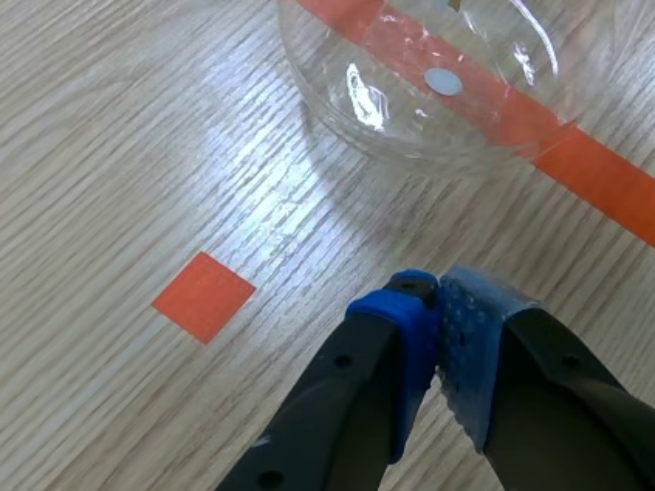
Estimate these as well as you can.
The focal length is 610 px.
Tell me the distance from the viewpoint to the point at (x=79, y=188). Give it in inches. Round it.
Looks like 7 inches.
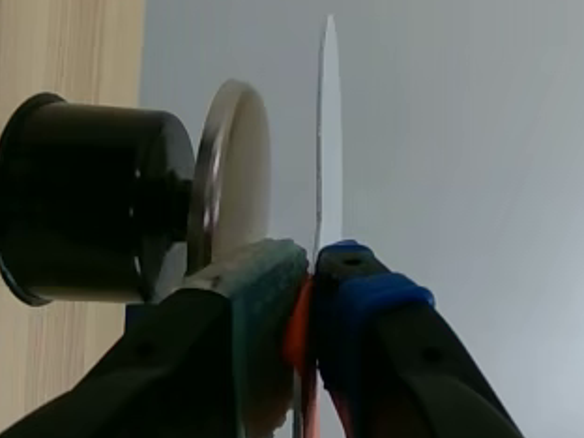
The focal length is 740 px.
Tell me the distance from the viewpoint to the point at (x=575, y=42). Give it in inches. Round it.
Looks like 40 inches.
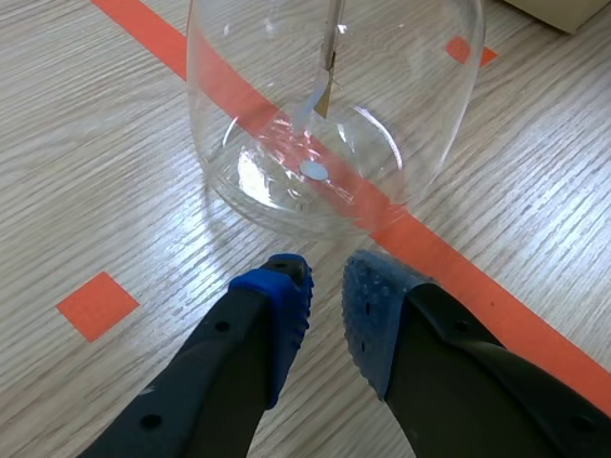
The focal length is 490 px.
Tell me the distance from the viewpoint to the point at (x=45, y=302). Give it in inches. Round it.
Looks like 6 inches.
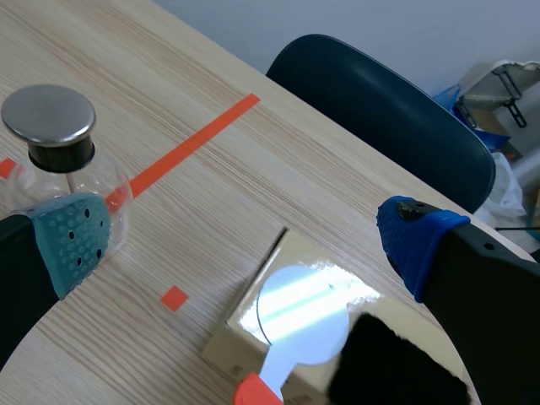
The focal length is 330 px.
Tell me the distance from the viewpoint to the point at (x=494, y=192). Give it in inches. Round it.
Looks like 73 inches.
